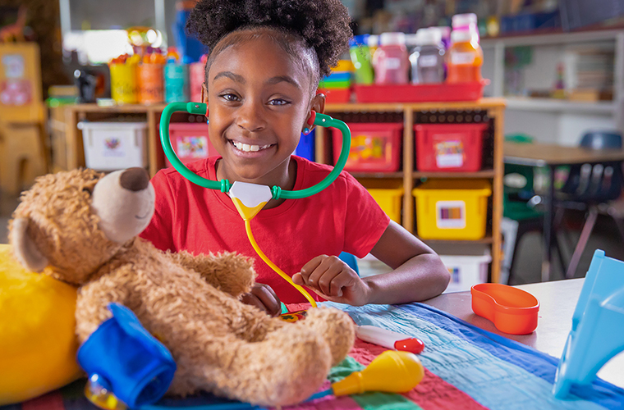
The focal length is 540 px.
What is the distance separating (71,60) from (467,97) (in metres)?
5.14

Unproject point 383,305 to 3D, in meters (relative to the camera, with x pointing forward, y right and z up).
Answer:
(0.83, 0.11, -0.15)

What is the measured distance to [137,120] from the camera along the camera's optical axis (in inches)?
94.1

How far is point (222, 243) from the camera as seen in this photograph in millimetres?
954

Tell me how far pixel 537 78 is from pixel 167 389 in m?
4.67

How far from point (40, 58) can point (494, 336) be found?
20.5ft

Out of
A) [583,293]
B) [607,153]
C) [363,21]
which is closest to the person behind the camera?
[583,293]

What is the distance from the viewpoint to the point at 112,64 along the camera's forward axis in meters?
2.34

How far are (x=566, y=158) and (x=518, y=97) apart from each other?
220 cm

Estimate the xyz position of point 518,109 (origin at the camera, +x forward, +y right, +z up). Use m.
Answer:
(4.62, 1.76, 0.81)

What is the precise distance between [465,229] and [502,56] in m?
3.00

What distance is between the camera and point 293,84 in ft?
2.71

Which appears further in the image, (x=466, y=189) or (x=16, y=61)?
(x=16, y=61)

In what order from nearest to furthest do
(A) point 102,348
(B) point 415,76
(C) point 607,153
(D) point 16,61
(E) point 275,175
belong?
(A) point 102,348 → (E) point 275,175 → (B) point 415,76 → (C) point 607,153 → (D) point 16,61

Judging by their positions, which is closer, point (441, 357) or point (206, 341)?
point (206, 341)

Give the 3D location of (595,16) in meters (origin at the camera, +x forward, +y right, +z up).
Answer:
(3.71, 1.94, 1.29)

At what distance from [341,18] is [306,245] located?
1.32ft

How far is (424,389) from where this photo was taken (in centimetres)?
55

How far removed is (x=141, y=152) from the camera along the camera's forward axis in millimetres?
2279

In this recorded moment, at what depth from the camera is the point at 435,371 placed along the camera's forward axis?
59 centimetres

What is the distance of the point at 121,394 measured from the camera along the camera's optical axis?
455 mm

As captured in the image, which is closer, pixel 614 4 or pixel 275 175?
pixel 275 175

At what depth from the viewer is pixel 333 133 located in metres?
2.27
